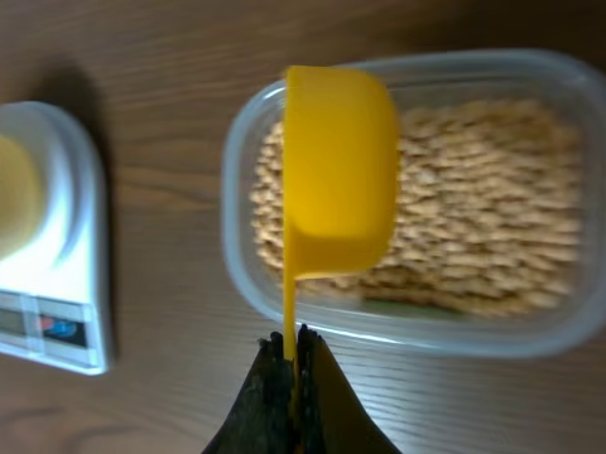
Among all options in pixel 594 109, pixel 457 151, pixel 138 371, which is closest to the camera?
pixel 594 109

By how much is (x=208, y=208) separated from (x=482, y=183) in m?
0.181

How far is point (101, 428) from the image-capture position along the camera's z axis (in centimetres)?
34.3

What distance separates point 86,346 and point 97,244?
0.085m

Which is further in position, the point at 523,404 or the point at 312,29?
the point at 312,29

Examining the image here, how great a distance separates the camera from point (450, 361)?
0.770 feet

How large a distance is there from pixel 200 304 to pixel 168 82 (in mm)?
166

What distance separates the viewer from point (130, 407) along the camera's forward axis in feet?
1.080

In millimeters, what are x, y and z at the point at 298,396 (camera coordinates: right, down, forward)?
(-1, 28, 67)

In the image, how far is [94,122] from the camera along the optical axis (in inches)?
12.87

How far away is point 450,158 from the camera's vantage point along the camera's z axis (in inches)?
7.28

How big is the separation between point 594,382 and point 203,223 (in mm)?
244

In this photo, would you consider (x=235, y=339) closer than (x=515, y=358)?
No

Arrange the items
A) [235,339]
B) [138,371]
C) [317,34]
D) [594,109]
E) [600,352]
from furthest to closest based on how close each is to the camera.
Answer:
[138,371]
[235,339]
[317,34]
[600,352]
[594,109]

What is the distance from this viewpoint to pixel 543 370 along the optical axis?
21.7cm

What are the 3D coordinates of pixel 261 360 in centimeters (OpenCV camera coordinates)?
(-0.8, 2.6, 7.9)

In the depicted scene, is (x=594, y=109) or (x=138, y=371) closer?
(x=594, y=109)

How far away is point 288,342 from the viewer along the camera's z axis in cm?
8.5

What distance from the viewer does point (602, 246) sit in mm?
147

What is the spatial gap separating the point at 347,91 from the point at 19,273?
0.356 meters

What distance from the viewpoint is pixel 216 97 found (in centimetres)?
28.2

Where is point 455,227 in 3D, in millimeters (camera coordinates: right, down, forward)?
(67, 0, 184)

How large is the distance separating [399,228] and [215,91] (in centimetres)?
16.9
